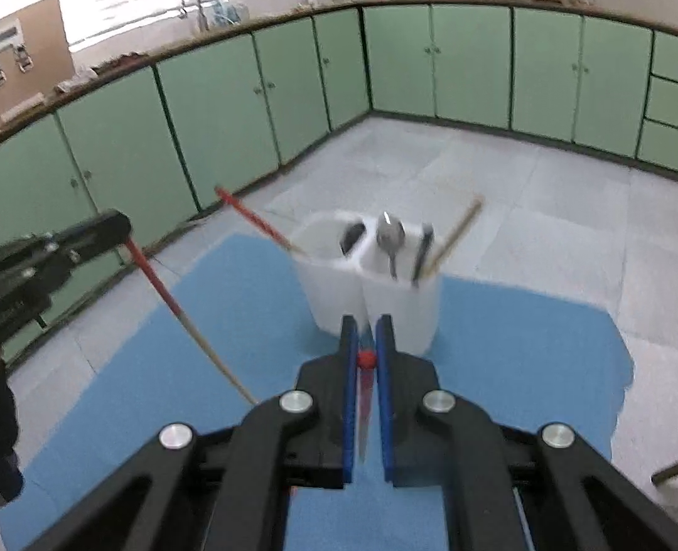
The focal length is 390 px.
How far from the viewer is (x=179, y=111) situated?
4.600 feet

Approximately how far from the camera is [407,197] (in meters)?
1.623

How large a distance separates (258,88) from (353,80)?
31.22 inches

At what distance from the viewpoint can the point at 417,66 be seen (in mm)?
2013

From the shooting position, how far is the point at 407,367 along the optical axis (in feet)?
0.321

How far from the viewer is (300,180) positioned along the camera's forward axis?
74.06 inches

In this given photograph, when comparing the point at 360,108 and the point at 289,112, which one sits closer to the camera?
the point at 289,112

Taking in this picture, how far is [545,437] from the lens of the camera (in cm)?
6.7

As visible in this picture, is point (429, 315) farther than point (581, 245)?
No

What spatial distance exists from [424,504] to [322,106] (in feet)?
6.883

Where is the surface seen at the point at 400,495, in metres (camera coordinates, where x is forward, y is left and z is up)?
(0.303, -0.051, -0.199)

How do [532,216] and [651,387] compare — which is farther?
[532,216]

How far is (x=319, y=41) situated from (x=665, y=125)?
1.907 metres

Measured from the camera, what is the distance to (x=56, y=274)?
0.468ft

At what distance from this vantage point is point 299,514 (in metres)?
0.302

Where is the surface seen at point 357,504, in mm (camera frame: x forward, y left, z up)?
(304, -13, -207)

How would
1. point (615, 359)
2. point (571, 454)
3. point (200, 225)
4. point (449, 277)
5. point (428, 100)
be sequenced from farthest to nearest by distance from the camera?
point (428, 100) → point (200, 225) → point (449, 277) → point (615, 359) → point (571, 454)

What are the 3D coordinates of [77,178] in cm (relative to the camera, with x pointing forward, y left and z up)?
(116.9, 98.8, 32.9)

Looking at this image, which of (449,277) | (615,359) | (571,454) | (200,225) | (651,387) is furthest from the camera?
(200,225)

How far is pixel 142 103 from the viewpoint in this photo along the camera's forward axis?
1262mm

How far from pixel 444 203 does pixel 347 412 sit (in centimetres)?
157.0

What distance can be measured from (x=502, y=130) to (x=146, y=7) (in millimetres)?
2125

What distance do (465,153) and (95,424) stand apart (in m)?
1.951
